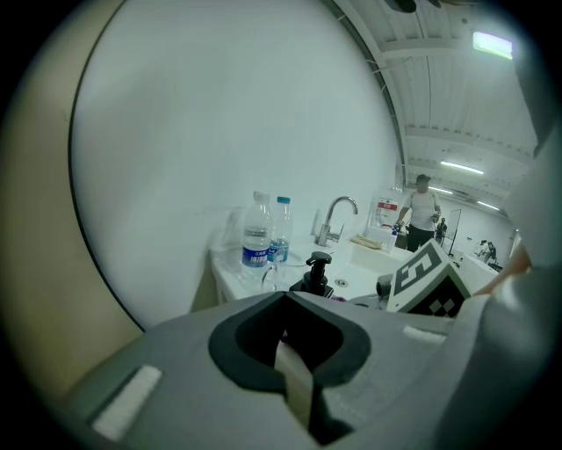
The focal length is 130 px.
### How much deeper does the spot at x=373, y=206 sit in the image than the spot at x=234, y=264 in cm? Roughly is fine. Just the number.
96

### How much deeper does the spot at x=379, y=245 sit in the image than the spot at x=285, y=172 in cm? Roughly is fine. Just the number.
30

### How much deeper does the spot at x=378, y=220 sit in the image than the spot at x=201, y=304 in cm? Roughly is fine. Just the number.
87

### Say the depth of the spot at x=251, y=136. Use cm. Roughly is fine. Just the number.
35

### Estimate the true distance between the spot at x=201, y=304 and the spot at x=378, y=220. Use cm. Roughly is fine. Just the number.
160

